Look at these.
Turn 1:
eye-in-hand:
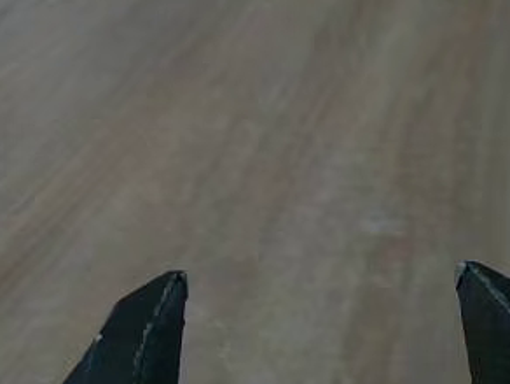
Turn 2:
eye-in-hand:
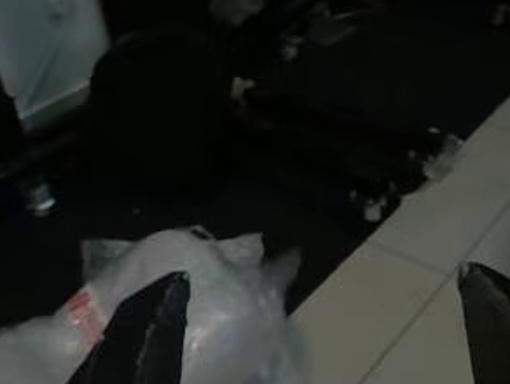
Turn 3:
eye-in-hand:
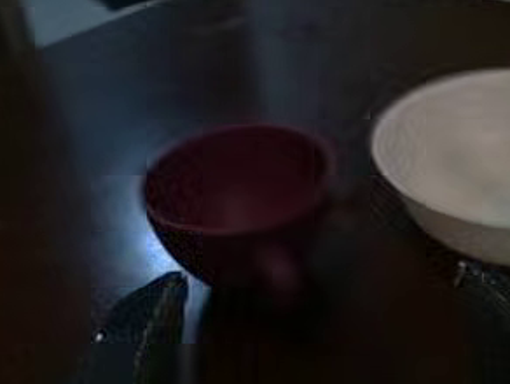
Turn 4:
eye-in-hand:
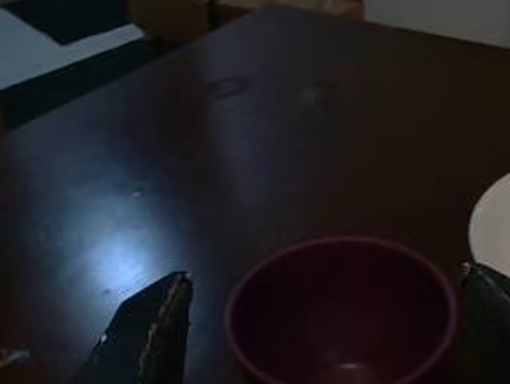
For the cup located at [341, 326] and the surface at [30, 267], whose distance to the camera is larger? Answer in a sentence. In terms of distance to the camera, between the cup located at [341, 326] and the surface at [30, 267] the larger belongs to the surface at [30, 267].
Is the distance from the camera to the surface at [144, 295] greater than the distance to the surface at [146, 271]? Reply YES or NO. NO
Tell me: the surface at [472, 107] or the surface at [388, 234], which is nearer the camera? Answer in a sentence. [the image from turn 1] Between the surface at [472, 107] and the surface at [388, 234], the one more in the foreground is the surface at [388, 234].
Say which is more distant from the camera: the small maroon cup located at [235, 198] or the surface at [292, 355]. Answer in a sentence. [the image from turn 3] In terms of distance to the camera, between the small maroon cup located at [235, 198] and the surface at [292, 355] the larger belongs to the small maroon cup located at [235, 198].
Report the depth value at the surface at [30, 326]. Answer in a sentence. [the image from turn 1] The camera sees the surface at [30, 326] at a depth of 32.4 centimetres.
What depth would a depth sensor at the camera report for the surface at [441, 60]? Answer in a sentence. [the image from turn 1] Along the camera's viewing axis, the surface at [441, 60] is 47.8 centimetres out.
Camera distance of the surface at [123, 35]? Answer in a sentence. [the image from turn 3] Along the camera's viewing axis, the surface at [123, 35] is 73.0 centimetres out.
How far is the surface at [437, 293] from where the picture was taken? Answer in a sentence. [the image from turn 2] The surface at [437, 293] has a depth from the camera of 125.7 centimetres.
